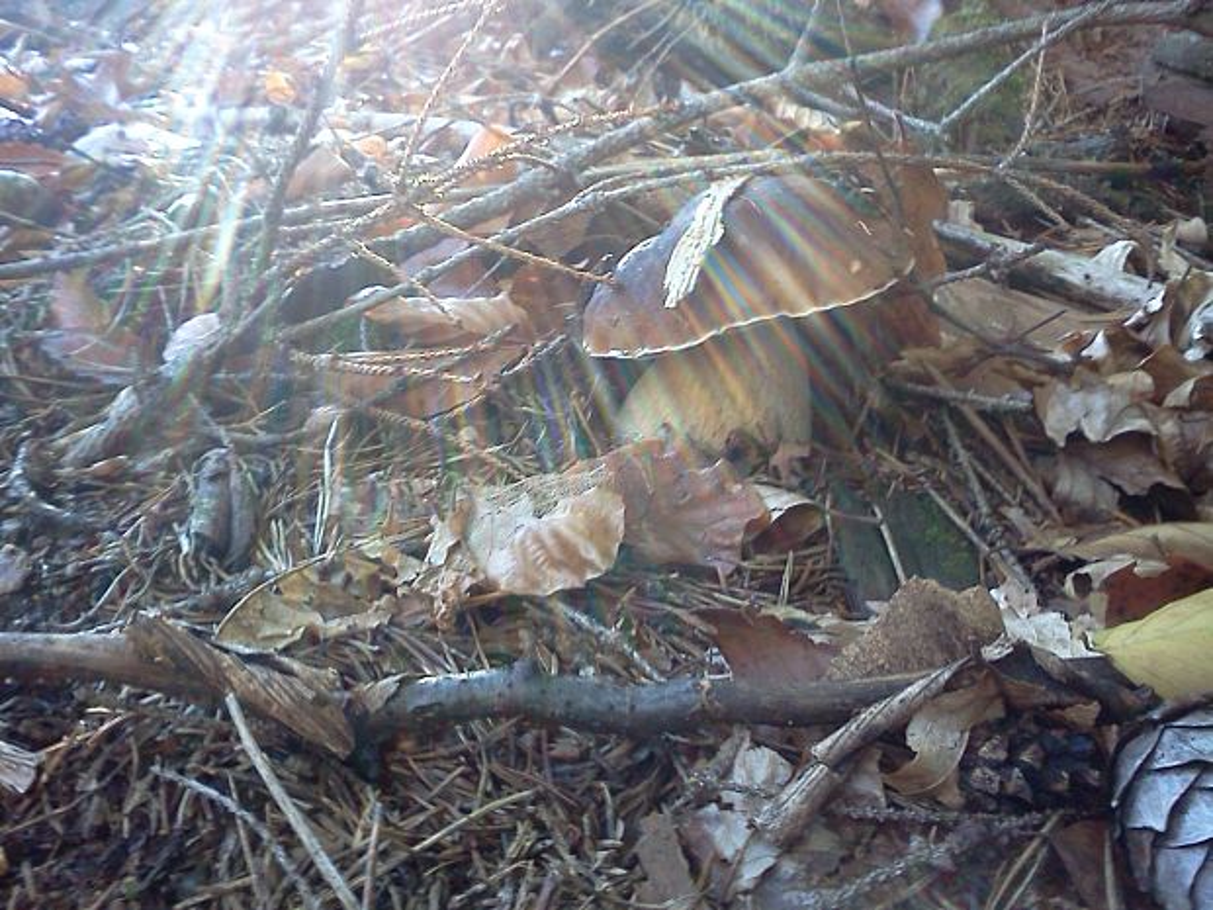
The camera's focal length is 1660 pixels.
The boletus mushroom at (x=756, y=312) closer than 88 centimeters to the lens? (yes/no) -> yes
